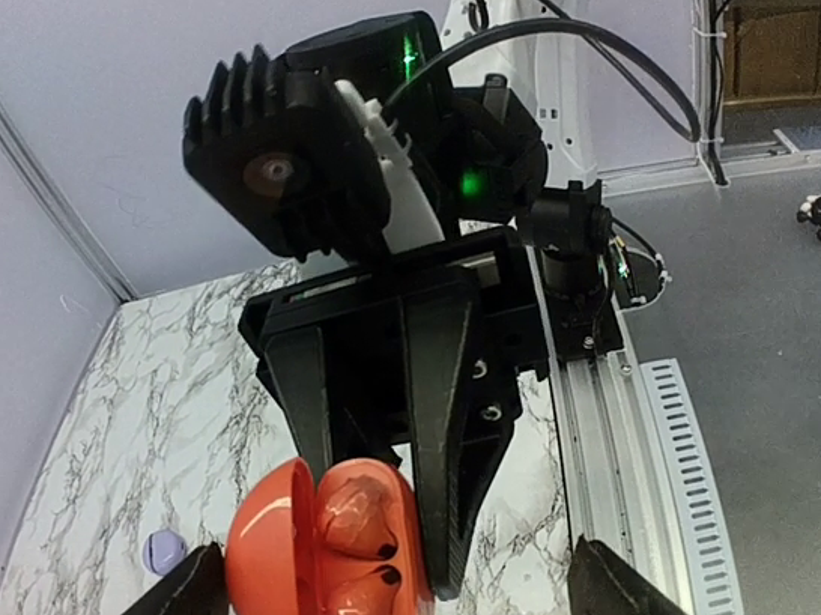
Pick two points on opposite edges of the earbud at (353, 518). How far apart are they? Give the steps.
Actual span ≈ 1.3 cm
Opposite edges: (319, 518), (384, 518)
Span in pixels = 384 - 319 = 65 px
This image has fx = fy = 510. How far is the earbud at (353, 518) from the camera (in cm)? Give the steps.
Depth = focal length × actual span / span in pixels = 510 × 1.3 / 65 = 10.2 cm
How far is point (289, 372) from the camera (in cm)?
14.6
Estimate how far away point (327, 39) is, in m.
0.187
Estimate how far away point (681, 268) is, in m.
0.509
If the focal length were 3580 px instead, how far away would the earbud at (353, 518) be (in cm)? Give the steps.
Depth = focal length × actual span / span in pixels = 3580 × 1.3 / 65 = 71.6 cm
